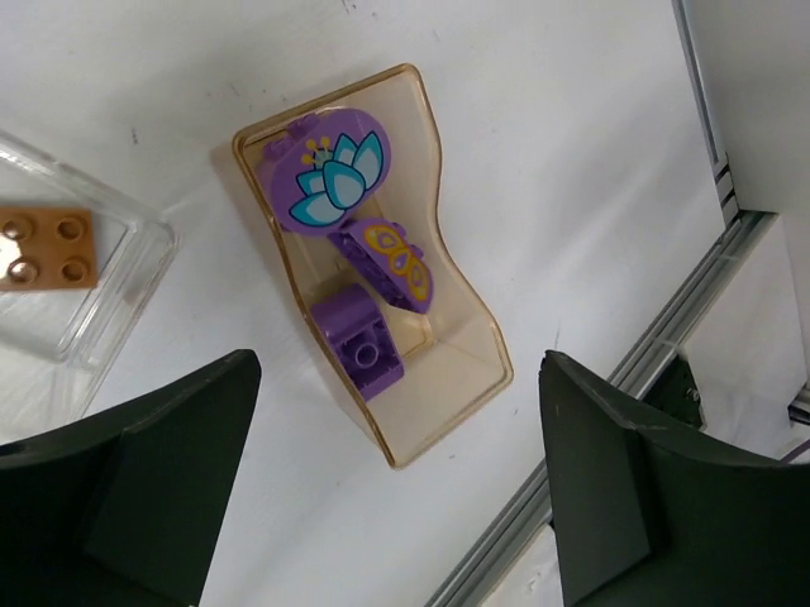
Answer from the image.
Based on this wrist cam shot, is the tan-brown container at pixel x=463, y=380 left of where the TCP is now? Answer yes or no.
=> No.
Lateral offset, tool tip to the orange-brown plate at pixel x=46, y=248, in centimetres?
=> 12.9 to the left
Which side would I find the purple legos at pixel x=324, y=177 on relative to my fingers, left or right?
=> left
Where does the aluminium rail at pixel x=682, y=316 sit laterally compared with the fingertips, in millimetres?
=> 259 to the right
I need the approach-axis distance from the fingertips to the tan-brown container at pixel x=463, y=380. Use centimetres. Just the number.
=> 5.6
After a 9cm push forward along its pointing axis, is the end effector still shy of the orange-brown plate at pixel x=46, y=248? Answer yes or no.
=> No.
